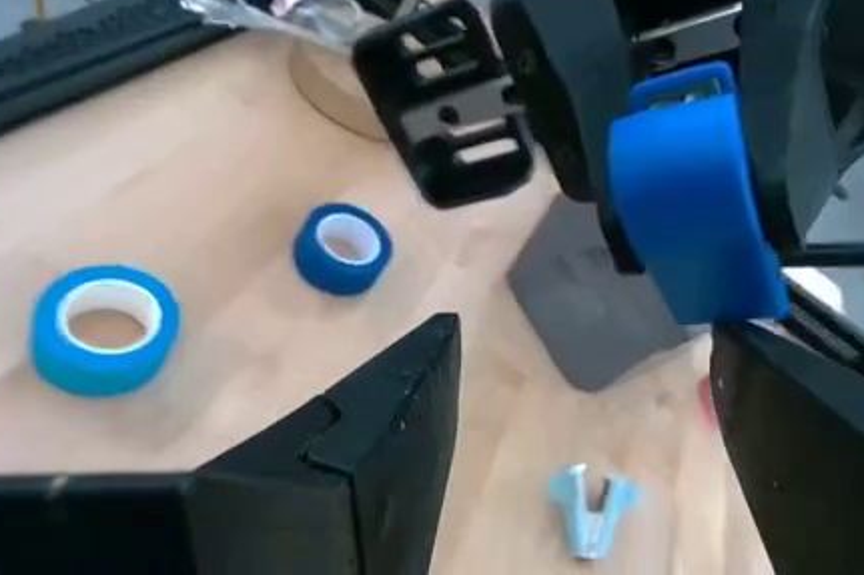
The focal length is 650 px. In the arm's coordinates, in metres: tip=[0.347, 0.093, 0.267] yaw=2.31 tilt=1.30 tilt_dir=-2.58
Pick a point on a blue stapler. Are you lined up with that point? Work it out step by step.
Blue stapler: at (690, 215)
Going straight down, the gripper lands at: (582, 334)
Error right in the picture ≈ -0.005 m, after correcting for the viewing angle (in raw pixels, the point is right of the landing spot)
Error up in the picture ≈ -0.006 m, after correcting for the viewing angle (in raw pixels, the point is above the landing spot)
Picture right, in the arm's axes = (cos(yaw), sin(yaw)) = (cos(2.31), sin(2.31)) = (-0.674, 0.739)
Picture up, in the arm's axes = (-sin(yaw), cos(yaw)) = (-0.739, -0.674)
Move = error right · picture right + error up · picture up = -0.005 · (-0.674, 0.739) + (-0.006) · (-0.739, -0.674) = (0.008, 0.000) m
Goal = tip + move = (0.347, 0.093) + (0.008, 0.000) = (0.355, 0.093) m
Length of the move = √(0.008² + 0.000²) = 0.008 m
Lined up (within 0.02 m)? 0.008 < 0.02, so yes
